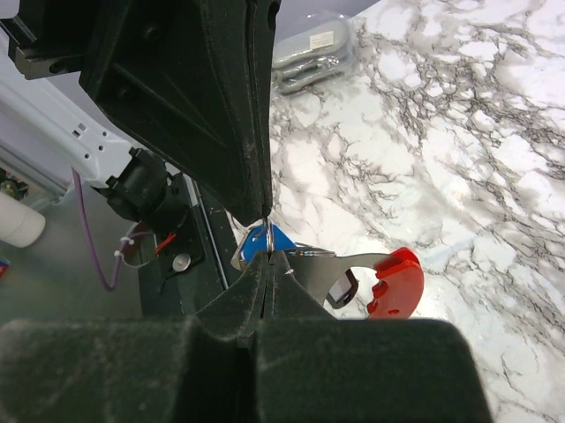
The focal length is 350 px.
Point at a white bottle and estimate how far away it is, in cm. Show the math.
Position in the image: (22, 225)
Opposite edges: (4, 242), (24, 205)
Span in the image = √((24 − 4)² + (242 − 205)²) = 42 px
Real span ≈ 7.7 cm
Depth = focal length × real span ÷ span in the image = 350 × 7.7 ÷ 42 = 64.2 cm
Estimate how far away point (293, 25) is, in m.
0.690
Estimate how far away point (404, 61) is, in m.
0.565
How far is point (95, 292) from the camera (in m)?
0.546
